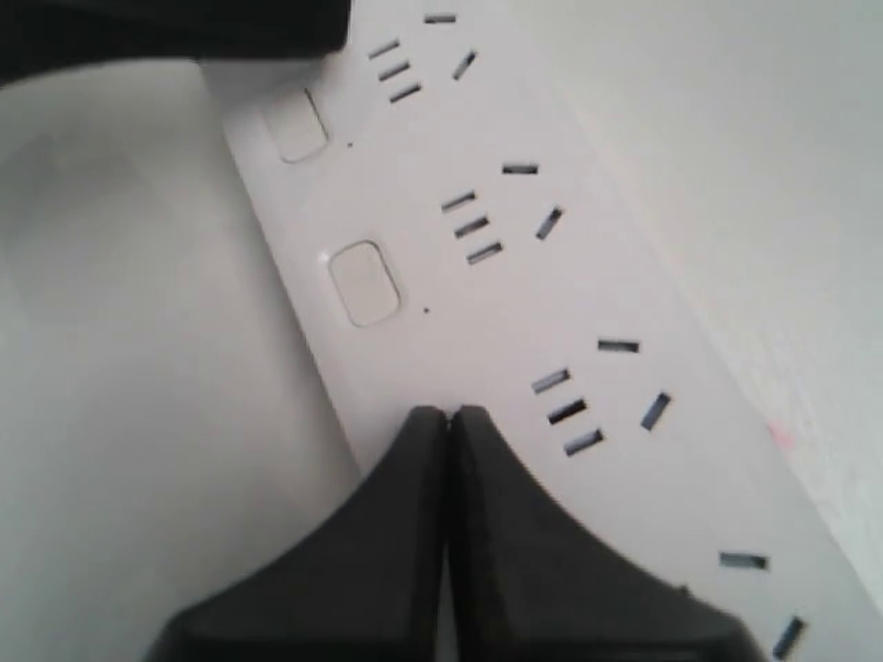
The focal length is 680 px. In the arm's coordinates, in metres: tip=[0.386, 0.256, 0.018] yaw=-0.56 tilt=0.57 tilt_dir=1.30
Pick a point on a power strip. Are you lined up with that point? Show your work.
Power strip: at (464, 261)
Going straight down, the gripper lands at: (469, 481)
Gap right in the picture ≈ 0.000 m
Gap up in the picture ≈ 0.046 m
Picture right, in the arm's axes = (cos(yaw), sin(yaw)) = (cos(-0.56), sin(-0.56)) = (0.847, -0.531)
Picture up, in the arm's axes = (-sin(yaw), cos(yaw)) = (0.531, 0.847)
Move = gap right × picture right + gap up × picture up = 0.000 × (0.847, -0.531) + 0.046 × (0.531, 0.847) = (0.024, 0.039) m
Goal = tip + move = (0.386, 0.256) + (0.024, 0.039) = (0.410, 0.295) m
Length of the move = √(0.024² + 0.039²) = 0.046 m
Lined up (within 0.02 m)? 0.046 ≥ 0.02, so no
